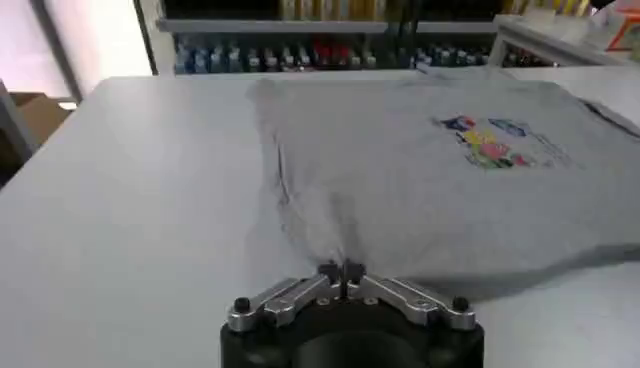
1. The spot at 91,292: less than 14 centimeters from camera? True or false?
false
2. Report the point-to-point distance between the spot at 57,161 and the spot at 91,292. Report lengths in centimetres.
21.6
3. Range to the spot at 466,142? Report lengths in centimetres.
45.8
